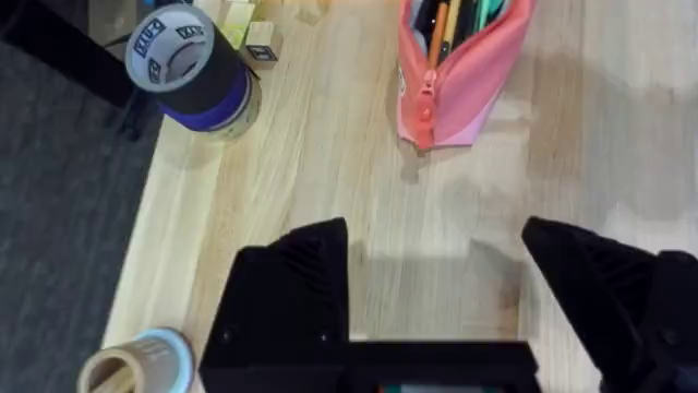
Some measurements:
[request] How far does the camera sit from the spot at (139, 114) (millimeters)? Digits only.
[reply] 1542
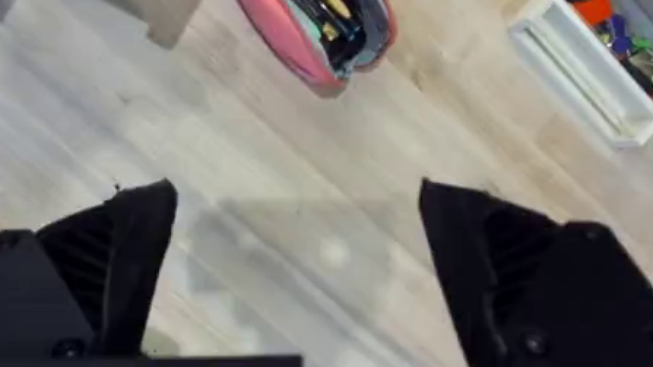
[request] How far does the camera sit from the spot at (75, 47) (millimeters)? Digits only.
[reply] 489
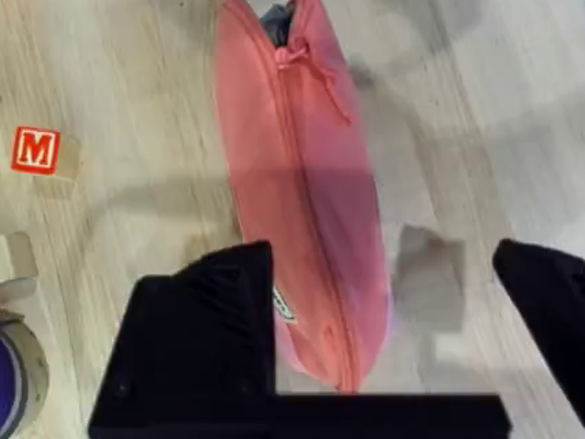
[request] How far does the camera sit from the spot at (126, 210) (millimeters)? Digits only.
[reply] 342
